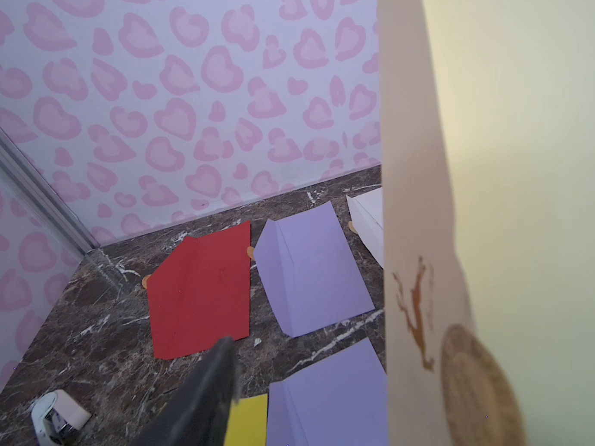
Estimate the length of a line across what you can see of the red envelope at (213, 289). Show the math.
True size ~ 15.2 cm
Opposite edges: (148, 295), (249, 286)
Apparent size = sqrt((249 - 148)**2 + (295 - 286)**2) = 101 px
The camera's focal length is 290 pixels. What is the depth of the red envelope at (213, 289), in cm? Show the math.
Distance = focal length * true size / apparent size = 290 * 15.2 / 101 = 43.6 cm
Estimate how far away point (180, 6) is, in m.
0.45
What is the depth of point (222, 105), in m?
0.54
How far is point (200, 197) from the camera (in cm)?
62.9
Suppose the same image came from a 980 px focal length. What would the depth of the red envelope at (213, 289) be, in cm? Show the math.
Distance = focal length * true size / apparent size = 980 * 15.2 / 101 = 147.5 cm
